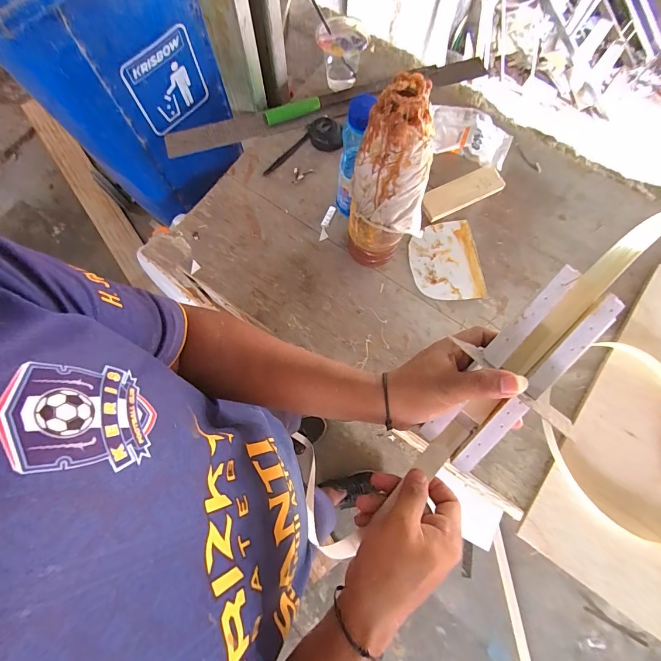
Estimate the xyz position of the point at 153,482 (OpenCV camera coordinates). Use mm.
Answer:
(-96, 82, 189)

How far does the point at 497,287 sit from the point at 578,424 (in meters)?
0.252

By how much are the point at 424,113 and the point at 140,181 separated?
1.094m

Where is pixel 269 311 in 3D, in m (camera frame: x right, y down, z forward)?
(-0.103, -0.032, 0.590)

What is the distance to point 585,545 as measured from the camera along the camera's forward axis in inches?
19.57

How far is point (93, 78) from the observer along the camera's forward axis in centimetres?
76.5

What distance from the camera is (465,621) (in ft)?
3.770

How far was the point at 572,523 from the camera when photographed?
50.7 cm

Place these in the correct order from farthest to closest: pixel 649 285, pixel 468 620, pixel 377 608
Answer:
1. pixel 468 620
2. pixel 649 285
3. pixel 377 608

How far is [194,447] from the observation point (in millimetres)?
226

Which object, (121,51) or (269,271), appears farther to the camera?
(121,51)

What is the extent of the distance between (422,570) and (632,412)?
49.4cm

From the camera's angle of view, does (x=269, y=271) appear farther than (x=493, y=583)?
No

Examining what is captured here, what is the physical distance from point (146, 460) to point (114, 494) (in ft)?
0.077

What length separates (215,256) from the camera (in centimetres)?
61.9

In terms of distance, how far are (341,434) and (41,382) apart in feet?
3.924

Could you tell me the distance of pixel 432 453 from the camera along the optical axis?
0.325 metres

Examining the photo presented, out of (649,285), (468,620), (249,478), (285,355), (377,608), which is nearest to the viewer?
(377,608)

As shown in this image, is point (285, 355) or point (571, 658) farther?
point (571, 658)

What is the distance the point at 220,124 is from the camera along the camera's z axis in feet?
2.236

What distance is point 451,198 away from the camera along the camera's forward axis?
0.636 meters

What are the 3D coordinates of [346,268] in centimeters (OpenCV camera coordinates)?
(2.7, -10.8, 61.3)

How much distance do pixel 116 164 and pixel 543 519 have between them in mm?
1348
